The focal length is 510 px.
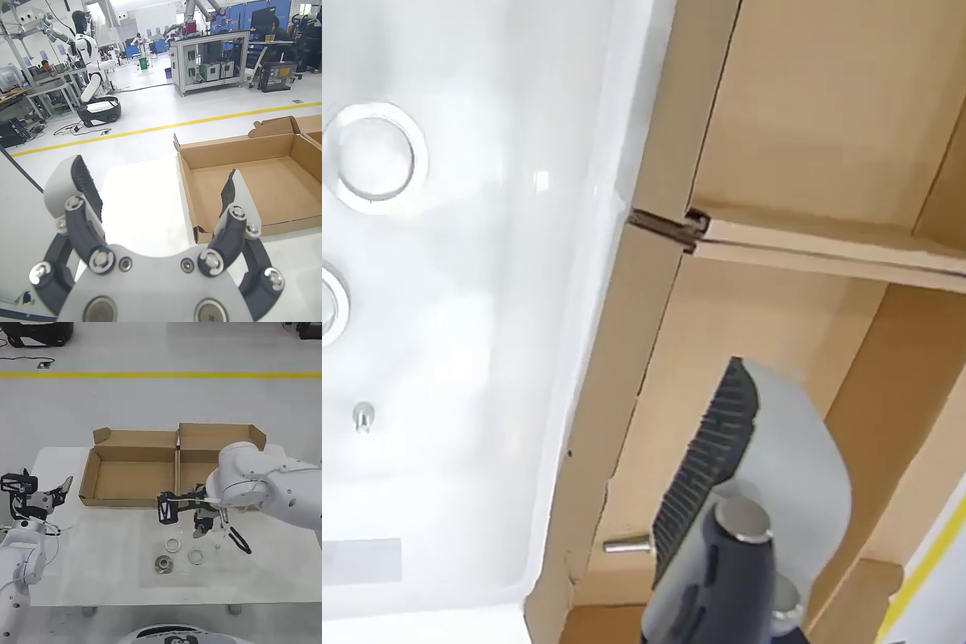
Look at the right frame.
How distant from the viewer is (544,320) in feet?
0.96

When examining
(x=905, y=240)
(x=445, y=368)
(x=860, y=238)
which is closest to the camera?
(x=445, y=368)

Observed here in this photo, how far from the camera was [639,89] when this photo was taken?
271 millimetres

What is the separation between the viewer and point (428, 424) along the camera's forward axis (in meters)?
0.28

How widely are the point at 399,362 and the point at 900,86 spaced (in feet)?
1.07

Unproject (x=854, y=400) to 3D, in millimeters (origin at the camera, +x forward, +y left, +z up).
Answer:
(413, -145, -58)

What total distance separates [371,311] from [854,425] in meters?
0.34

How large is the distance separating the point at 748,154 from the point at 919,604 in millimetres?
2473

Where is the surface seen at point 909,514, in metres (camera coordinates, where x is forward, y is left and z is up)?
(0.597, -0.270, -0.202)

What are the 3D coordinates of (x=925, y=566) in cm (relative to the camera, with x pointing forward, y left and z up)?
(208.4, -101.9, -90.2)

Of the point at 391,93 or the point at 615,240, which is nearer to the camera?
the point at 391,93

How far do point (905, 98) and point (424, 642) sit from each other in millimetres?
494

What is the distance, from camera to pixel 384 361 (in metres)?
0.26

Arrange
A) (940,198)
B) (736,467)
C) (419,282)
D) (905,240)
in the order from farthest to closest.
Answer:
(940,198) → (905,240) → (419,282) → (736,467)

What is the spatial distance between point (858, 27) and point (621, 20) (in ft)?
0.44

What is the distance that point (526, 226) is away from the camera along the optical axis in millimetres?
269

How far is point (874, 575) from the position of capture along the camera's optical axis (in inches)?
23.22

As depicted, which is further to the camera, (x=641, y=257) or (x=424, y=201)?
(x=641, y=257)

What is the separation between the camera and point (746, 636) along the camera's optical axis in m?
0.07

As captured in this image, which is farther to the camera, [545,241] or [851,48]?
[851,48]

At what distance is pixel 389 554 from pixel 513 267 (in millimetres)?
170

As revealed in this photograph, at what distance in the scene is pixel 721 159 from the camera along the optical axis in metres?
0.30

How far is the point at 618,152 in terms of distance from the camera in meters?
0.28
